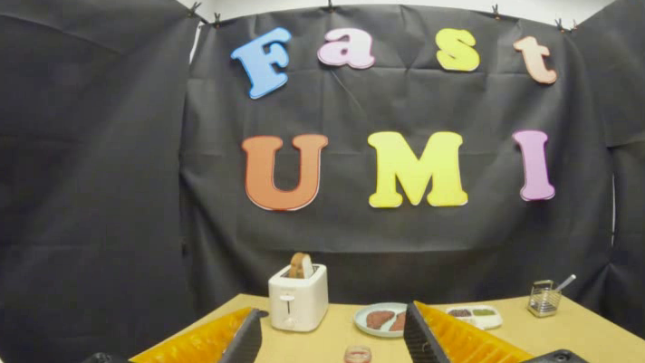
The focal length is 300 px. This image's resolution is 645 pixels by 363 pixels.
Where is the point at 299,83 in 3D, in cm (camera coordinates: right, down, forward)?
(-10.0, -47.9, 120.1)

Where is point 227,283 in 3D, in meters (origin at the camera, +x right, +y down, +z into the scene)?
(-0.375, 0.450, 1.060)

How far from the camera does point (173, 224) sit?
1048 mm

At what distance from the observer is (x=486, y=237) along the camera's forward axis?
0.97 m

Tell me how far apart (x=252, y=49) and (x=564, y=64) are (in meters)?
1.58

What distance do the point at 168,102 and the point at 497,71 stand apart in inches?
57.08

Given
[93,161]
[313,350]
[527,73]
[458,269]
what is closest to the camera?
[313,350]

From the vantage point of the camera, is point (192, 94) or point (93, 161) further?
point (192, 94)

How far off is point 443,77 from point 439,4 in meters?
0.64

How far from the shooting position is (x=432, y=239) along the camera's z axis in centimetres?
99.5

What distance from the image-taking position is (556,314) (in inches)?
24.27

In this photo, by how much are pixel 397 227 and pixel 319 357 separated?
605 mm

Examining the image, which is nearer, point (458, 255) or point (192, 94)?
point (458, 255)

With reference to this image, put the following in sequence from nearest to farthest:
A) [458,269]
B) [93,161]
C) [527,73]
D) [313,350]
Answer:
[313,350] → [93,161] → [458,269] → [527,73]

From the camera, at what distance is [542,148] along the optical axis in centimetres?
100.4

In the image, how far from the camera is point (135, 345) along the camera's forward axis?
0.76 m

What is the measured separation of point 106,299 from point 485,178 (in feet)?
4.83

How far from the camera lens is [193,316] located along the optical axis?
103.6 cm

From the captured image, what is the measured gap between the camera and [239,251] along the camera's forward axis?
1.06 metres

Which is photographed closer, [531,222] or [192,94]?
[531,222]

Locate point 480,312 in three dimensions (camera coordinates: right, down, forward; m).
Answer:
(0.471, 0.440, 0.712)

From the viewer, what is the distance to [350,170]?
1092mm

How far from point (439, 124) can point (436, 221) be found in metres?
0.43
